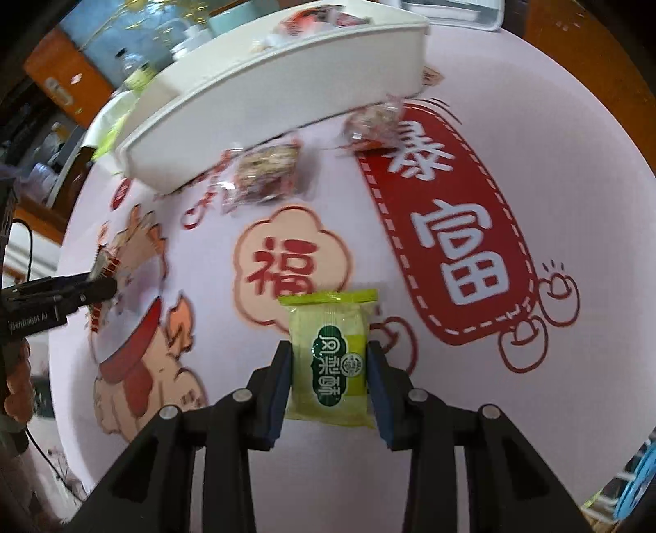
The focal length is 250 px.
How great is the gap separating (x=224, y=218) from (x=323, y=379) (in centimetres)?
14.9

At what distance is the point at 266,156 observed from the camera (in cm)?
15.4

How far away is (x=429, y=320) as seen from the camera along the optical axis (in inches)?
5.13

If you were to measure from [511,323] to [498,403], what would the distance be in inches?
1.87

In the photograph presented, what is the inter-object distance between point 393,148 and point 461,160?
0.053m

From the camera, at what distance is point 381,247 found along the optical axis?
0.487 feet

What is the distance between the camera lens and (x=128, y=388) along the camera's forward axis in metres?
0.163

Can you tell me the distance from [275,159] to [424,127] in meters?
0.127

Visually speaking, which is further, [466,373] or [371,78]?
[371,78]

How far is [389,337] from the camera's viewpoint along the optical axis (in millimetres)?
133

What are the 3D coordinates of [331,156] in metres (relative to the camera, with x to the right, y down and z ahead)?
(0.002, -0.098, 0.178)

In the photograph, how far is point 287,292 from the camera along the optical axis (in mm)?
153

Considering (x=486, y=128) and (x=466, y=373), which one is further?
(x=486, y=128)

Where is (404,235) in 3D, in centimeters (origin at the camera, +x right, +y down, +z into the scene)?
(4.7, -2.8, 14.7)

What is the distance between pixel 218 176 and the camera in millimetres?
203

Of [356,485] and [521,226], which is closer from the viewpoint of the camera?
[356,485]

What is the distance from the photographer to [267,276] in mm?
160

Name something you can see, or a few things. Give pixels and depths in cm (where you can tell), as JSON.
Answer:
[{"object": "clear-wrapped nut bar", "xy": [267, 172]}, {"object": "yellow-green snack packet", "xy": [328, 356], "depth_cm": 10.5}]
